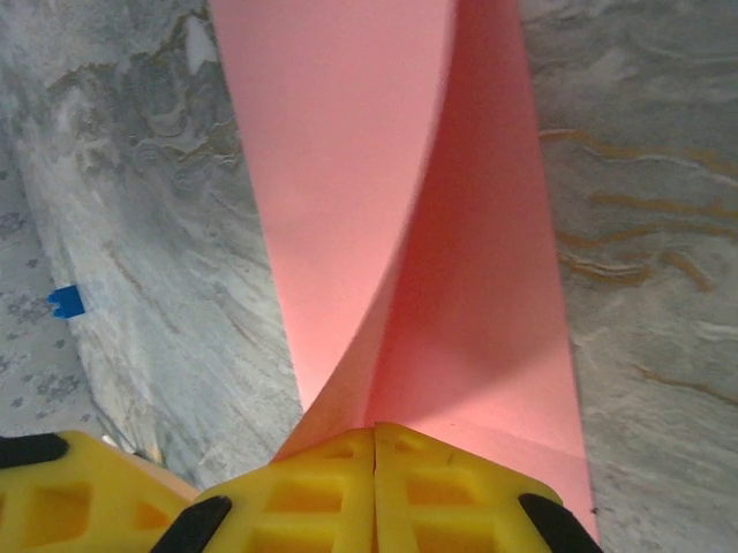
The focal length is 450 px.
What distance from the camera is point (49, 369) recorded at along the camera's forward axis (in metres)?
0.604

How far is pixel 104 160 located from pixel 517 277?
0.278m

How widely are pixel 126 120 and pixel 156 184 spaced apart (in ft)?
0.128

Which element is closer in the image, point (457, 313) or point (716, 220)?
point (716, 220)

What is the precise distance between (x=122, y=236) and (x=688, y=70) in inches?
12.13

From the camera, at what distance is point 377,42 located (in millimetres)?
100

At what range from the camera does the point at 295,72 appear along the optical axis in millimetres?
123

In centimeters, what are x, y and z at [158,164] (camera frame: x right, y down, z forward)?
(-10.1, -5.4, 21.4)

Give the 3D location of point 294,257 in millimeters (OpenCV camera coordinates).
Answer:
(-25, -7, 150)

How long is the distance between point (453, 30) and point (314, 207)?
0.064m

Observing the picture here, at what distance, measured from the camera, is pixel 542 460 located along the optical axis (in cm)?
10.1

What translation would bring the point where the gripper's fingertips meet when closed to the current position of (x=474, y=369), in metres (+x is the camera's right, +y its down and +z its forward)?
(0.023, -0.014, 0.012)

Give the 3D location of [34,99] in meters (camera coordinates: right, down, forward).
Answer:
(-0.276, -0.146, 0.366)

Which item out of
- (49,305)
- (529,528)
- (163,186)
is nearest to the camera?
(529,528)

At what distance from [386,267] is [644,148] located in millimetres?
64

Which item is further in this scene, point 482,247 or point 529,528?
point 482,247

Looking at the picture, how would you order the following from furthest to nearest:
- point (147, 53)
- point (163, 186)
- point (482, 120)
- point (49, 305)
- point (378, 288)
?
point (49, 305), point (163, 186), point (147, 53), point (378, 288), point (482, 120)

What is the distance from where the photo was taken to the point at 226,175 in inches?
6.67

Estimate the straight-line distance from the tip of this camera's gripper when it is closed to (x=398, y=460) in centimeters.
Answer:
2.0

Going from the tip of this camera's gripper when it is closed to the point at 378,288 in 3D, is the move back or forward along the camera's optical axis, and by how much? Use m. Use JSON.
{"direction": "forward", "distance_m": 0.021}

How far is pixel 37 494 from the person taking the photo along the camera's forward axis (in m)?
0.081

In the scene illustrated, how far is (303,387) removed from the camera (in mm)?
172

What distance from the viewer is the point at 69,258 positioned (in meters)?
0.454

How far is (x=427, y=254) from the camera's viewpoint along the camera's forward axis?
10.6 centimetres

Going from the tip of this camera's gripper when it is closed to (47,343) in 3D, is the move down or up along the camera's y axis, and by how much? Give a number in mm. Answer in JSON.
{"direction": "down", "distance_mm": 55}

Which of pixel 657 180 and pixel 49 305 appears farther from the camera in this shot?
pixel 49 305

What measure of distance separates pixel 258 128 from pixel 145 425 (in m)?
0.370
